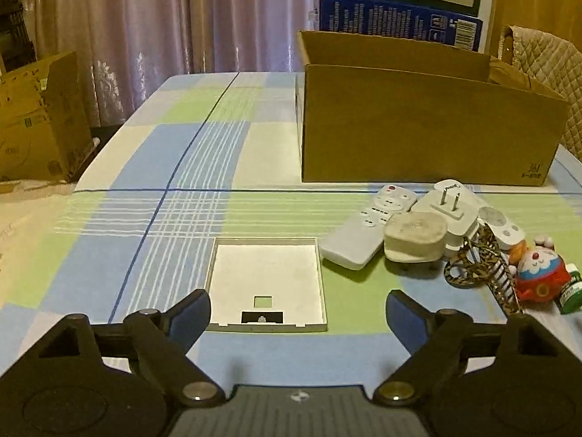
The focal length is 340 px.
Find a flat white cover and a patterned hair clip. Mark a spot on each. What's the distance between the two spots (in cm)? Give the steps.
Flat white cover: pixel (267, 283), depth ≈ 25.0 cm
Patterned hair clip: pixel (482, 265), depth ≈ 25.4 cm
Difference across the image ≈ 18.1 cm
Depth difference = 25.4 - 25.0 = 0.4 cm
Total distance = √(difference across the image² + depth difference²) = √(18.1² + 0.4²) = 18.1 cm
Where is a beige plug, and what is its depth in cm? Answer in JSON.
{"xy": [415, 238], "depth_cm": 24.0}
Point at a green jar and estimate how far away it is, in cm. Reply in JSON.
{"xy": [573, 290], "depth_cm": 20.6}
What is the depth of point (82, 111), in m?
1.03
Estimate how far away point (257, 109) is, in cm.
52.8
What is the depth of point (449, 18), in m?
0.45
